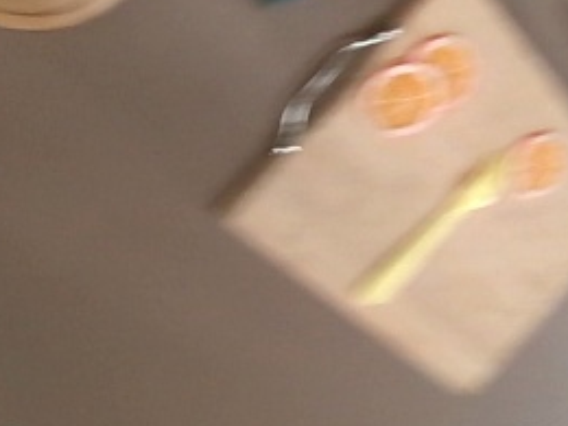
1. Estimate the real-world distance between point column 221, row 46 and point column 361, row 145. Reply in plain English.
About 13 centimetres apart.
2. I'd like the distance from the camera to point column 9, row 132. Reply in plain English.
51 centimetres.
3. So how far away from us is point column 171, row 383 in this picture? Reply in plain English.
The camera is 65 centimetres from point column 171, row 383.
4. Could you tell me how far apart point column 171, row 383 and point column 134, row 20 really are? Reply in plain English.
I get 28 centimetres.
5. How far is point column 9, row 230 from where the picture was taken? Reply in plain English.
I'd estimate 54 centimetres.
6. What distance is there between point column 232, row 411 and point column 9, row 230? Reply in plain English.
That's roughly 25 centimetres.
7. So is point column 221, row 46 further from the camera than 74 centimetres, would you say? Return a boolean.
False
